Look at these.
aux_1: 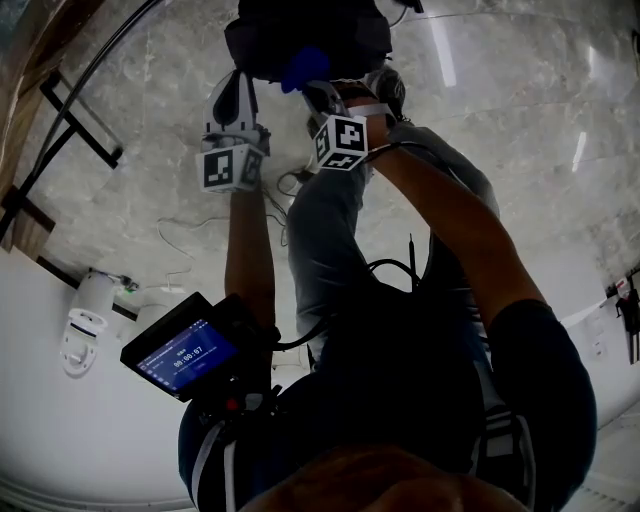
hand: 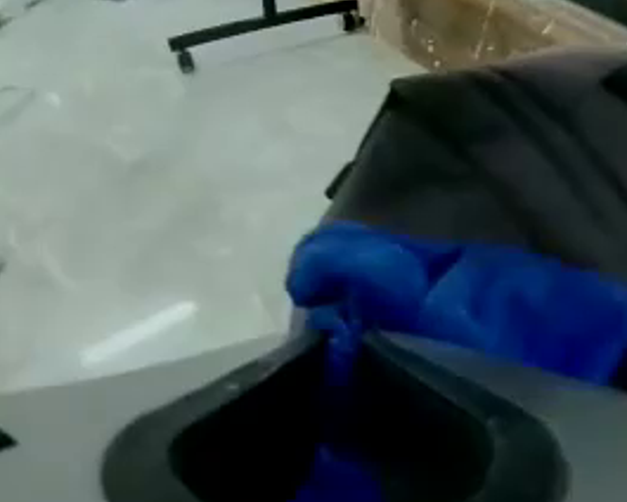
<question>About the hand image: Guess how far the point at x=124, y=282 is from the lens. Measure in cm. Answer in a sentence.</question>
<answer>The camera sees the point at x=124, y=282 at a depth of 52.6 cm.</answer>
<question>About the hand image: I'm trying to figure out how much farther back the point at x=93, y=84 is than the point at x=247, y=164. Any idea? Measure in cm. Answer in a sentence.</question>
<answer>The distance from the camera to the point at x=93, y=84 exceeds that to the point at x=247, y=164 by 20.3 cm.</answer>
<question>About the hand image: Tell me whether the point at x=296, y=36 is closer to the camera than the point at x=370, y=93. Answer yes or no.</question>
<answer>no</answer>
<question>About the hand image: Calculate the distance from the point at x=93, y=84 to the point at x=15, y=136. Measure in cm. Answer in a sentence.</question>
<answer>The distance separating the point at x=93, y=84 and the point at x=15, y=136 is roughly 25.8 cm.</answer>
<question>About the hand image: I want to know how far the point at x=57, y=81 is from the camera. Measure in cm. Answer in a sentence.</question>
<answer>The range from the camera to the point at x=57, y=81 is 87.9 cm.</answer>
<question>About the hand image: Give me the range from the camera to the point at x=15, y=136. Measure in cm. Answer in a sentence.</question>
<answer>The distance from the camera to the point at x=15, y=136 is 74.5 cm.</answer>
